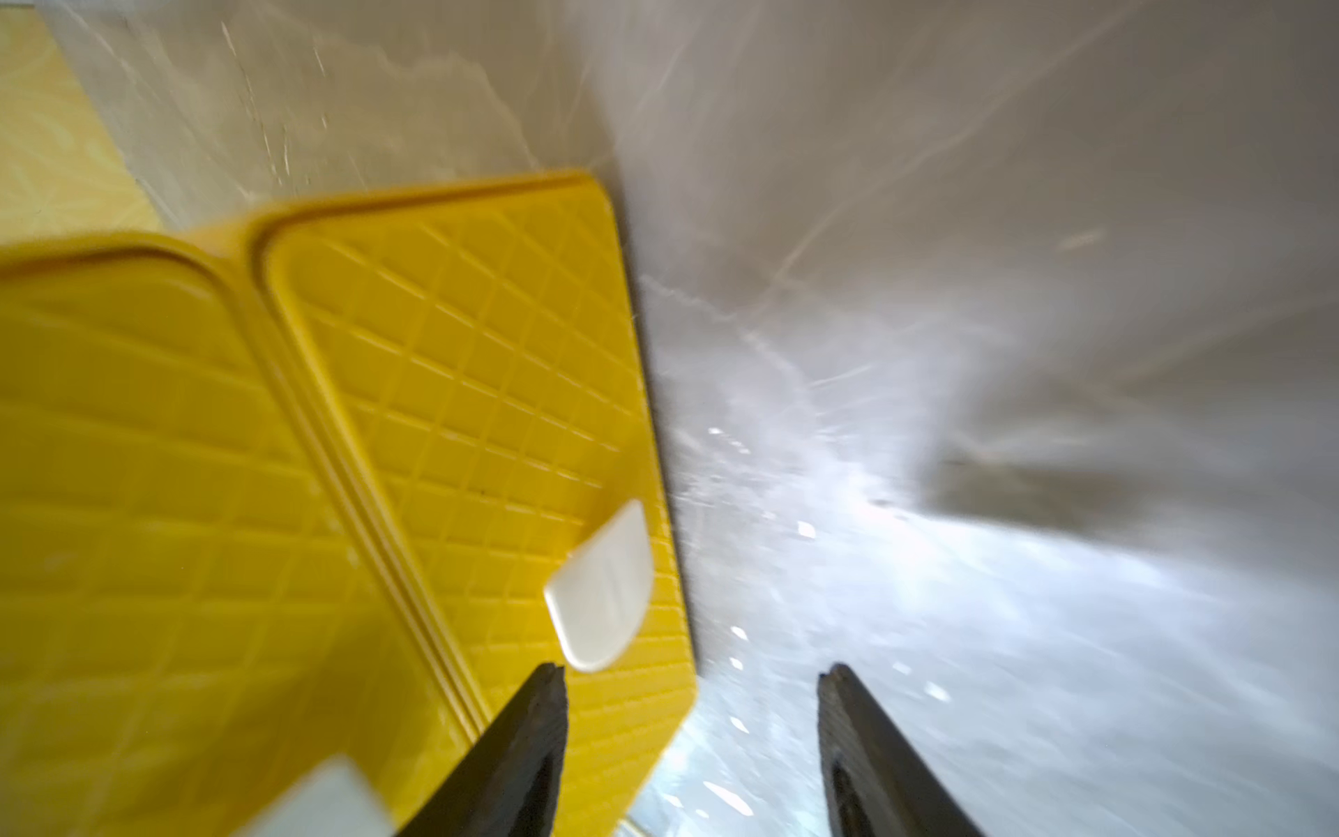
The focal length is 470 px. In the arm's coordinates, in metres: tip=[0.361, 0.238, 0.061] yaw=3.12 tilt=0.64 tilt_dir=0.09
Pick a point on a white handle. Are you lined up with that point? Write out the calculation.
White handle: at (600, 589)
Where the gripper would land, going straight down: (798, 533)
Offset right in the picture ≈ -0.036 m
Offset up in the picture ≈ -0.008 m
Picture right, in the arm's axes = (cos(yaw), sin(yaw)) = (cos(3.12), sin(3.12)) = (-1.000, 0.022)
Picture up, in the arm's axes = (-sin(yaw), cos(yaw)) = (-0.022, -1.000)
Move = offset right × picture right + offset up × picture up = -0.036 × (-1.000, 0.022) + (-0.008) × (-0.022, -1.000) = (0.036, 0.007) m
Goal = tip + move = (0.361, 0.238) + (0.036, 0.007) = (0.397, 0.245) m
Length of the move = √(0.036² + 0.007²) = 0.037 m
Lined up (within 0.02 m)? 0.037 ≥ 0.02, so no
